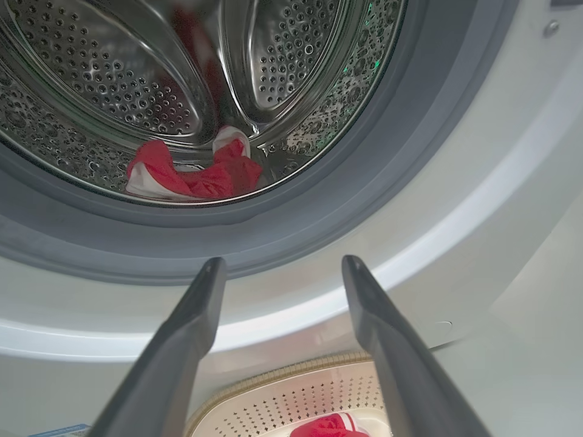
Q1. Judging by depth only, is the spot at column 470, row 210 nearer to the viewer than the spot at column 501, row 101? (yes/no)
A1. no

Q2. What's the z-distance of the spot at column 495, row 223 from the camera? In cm, please. Answer in a sentence.
A2. The distance from the camera to the spot at column 495, row 223 is 21.7 centimetres.

Q3. How far is the spot at column 502, row 115 from where the picture was taken? In cm, please. Answer in a sentence.
A3. From the viewpoint of this photo, the spot at column 502, row 115 is 17.1 centimetres away.

Q4. Tell me the distance from the viewpoint to the spot at column 578, row 39. In cm, please. Answer in a sentence.
A4. Judging by eye, the spot at column 578, row 39 is 15.2 centimetres from the camera.

Q5. Find the depth of the spot at column 33, row 277. In cm, please. Answer in a sentence.
A5. Seen from the camera, the spot at column 33, row 277 lies at a depth of 16.3 centimetres.

Q6. What's the distance to the spot at column 518, row 119 from the camera position? In cm, please. Answer in a sentence.
A6. Measured from the camera, the spot at column 518, row 119 is 17.6 centimetres away.

Q7. In three-dimensional space, how far apart are the spot at column 502, row 115 and the spot at column 578, row 39? In cm, please. Answer in a sentence.
A7. The actual distance between the spot at column 502, row 115 and the spot at column 578, row 39 is close to 4.8 centimetres.

